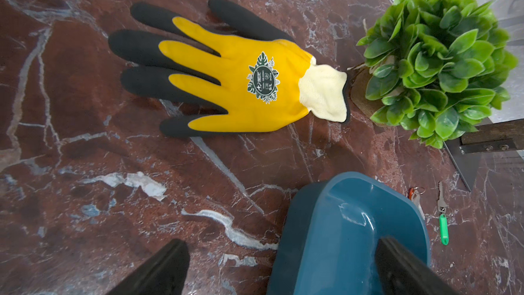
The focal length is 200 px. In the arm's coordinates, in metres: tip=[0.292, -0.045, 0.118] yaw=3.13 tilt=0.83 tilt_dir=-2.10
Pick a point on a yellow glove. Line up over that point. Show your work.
Yellow glove: pixel (268, 83)
Where the gripper would land: (227, 218)
Error right in the picture ≈ 0.030 m
Error up in the picture ≈ 0.125 m
Picture right, in the arm's axes = (cos(yaw), sin(yaw)) = (cos(3.13), sin(3.13)) = (-1.000, 0.012)
Picture up, in the arm's axes = (-sin(yaw), cos(yaw)) = (-0.012, -1.000)
Move = error right × picture right + error up × picture up = 0.030 × (-1.000, 0.012) + 0.125 × (-0.012, -1.000) = (-0.032, -0.125) m
Target = tip + move = (0.292, -0.045) + (-0.032, -0.125) = (0.260, -0.170) m
Length of the move = √((-0.032)² + (-0.125)²) = 0.129 m
Lined up already (within 0.02 m)? 0.129 ≥ 0.02, so no
